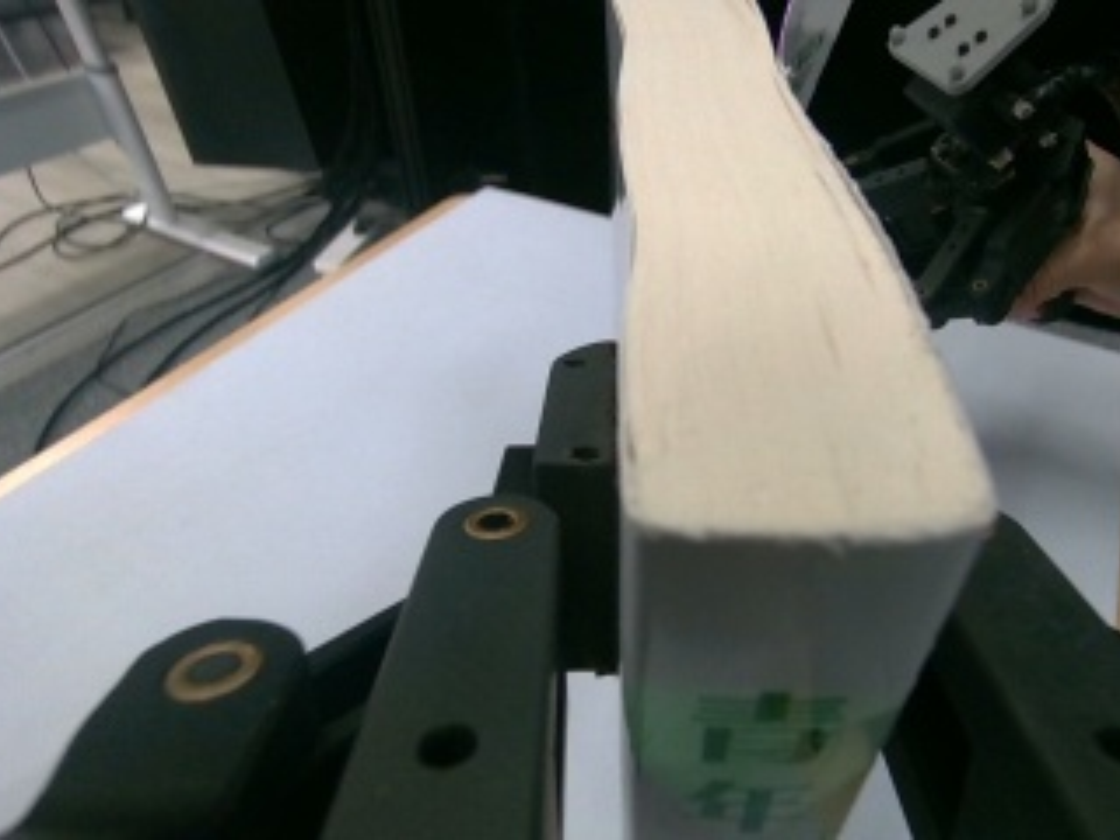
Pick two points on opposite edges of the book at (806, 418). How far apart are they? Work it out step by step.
Real span: about 2.3 cm
Opposite edges: (620, 421), (960, 416)
Apparent span = sqrt((960 - 620)^2 + (421 - 416)^2) = 340 px
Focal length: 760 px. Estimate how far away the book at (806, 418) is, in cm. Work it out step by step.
Distance from the camera = focal length * real span / apparent span = 760 * 2.3 / 340 = 5.1 cm
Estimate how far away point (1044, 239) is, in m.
0.292
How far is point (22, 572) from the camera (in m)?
0.351
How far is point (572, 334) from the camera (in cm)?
49.0
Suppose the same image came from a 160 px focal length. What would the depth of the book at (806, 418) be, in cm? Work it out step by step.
Distance from the camera = focal length * real span / apparent span = 160 * 2.3 / 340 = 1.1 cm
